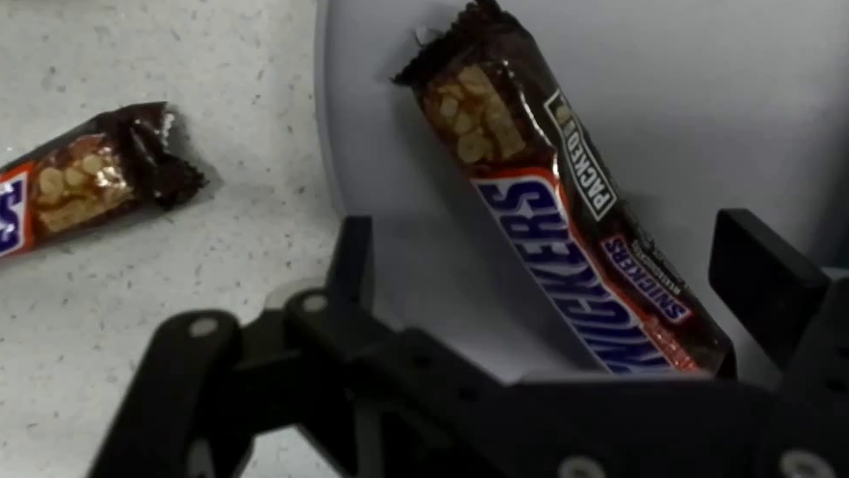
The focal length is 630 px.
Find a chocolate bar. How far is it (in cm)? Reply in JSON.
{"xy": [478, 77], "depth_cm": 15.6}
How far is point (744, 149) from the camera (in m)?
0.177
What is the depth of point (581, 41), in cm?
17.2
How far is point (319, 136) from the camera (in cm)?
17.2
